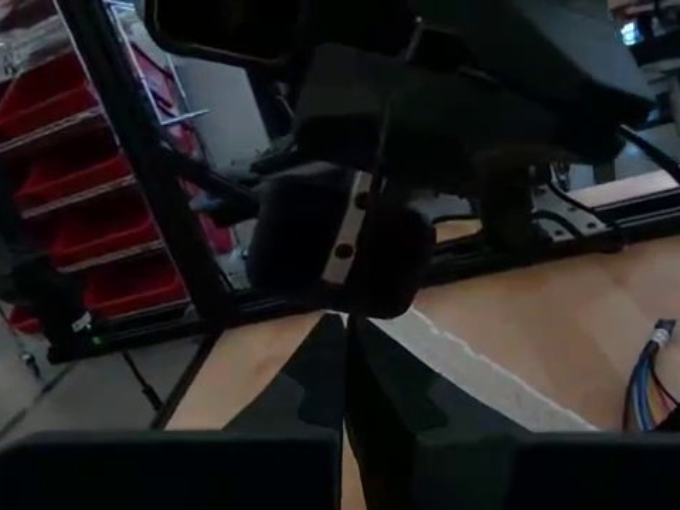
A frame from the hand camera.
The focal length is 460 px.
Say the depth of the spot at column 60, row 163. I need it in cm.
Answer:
approx. 207.8 cm
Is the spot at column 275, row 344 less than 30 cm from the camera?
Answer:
no
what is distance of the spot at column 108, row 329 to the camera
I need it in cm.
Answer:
approx. 63.8 cm
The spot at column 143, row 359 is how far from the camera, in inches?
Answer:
approx. 22.3 in
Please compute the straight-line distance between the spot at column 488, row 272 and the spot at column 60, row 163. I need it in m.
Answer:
approx. 2.214 m
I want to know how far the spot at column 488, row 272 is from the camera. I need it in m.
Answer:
approx. 0.512 m
